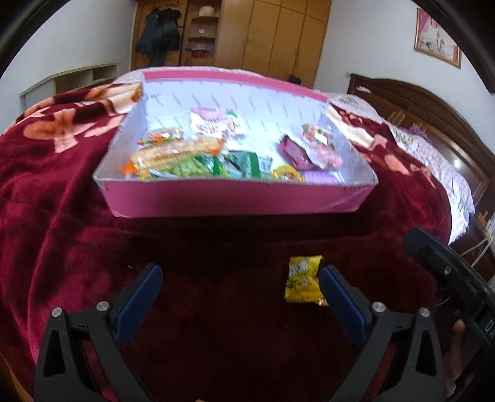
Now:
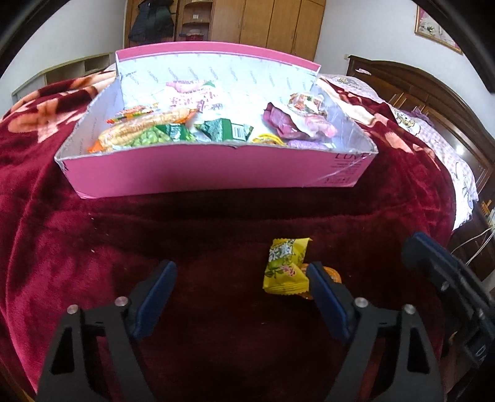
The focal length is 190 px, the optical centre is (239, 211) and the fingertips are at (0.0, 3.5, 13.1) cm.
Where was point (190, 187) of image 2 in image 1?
[221, 212]
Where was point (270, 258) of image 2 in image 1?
[290, 273]
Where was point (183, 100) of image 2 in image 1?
[208, 128]
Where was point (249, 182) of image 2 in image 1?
[271, 210]
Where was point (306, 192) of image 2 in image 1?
[317, 218]
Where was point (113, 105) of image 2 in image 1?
[139, 126]
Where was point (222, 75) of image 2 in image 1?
[242, 105]
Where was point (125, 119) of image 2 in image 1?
[155, 143]
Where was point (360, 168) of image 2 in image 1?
[362, 195]
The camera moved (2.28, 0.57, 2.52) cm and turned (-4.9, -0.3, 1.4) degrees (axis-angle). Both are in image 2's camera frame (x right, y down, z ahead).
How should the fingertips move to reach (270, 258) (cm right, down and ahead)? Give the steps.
Same point in image 1: (290, 273)
Lens distortion: too large to triangulate
Depth ≈ 12.9 cm
Right of the camera = (x - centre x) · depth / focal length = (270 - 239) · 12.9 / 190 = 2.1 cm
Down from the camera = (y - centre y) · depth / focal length = (258 - 211) · 12.9 / 190 = 3.2 cm
From the fingertips = (right, down, depth) - fingertips = (2.1, 3.2, 12.9) - (0.0, 3.5, 13.1) = (2.1, -0.3, -0.2) cm
Is that point where the fingertips would close? maybe
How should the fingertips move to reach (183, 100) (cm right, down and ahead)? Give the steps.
Same point in image 1: (208, 128)
Lens distortion: too large to triangulate
Depth ≈ 17.1 cm
Right of the camera ≈ -6.0 cm
Down from the camera ≈ -11.8 cm
From the fingertips = (right, down, depth) - fingertips = (-6.0, -11.8, 17.1) - (0.0, 3.5, 13.1) = (-6.0, -15.3, 4.0) cm
Is that point where the fingertips would close? no
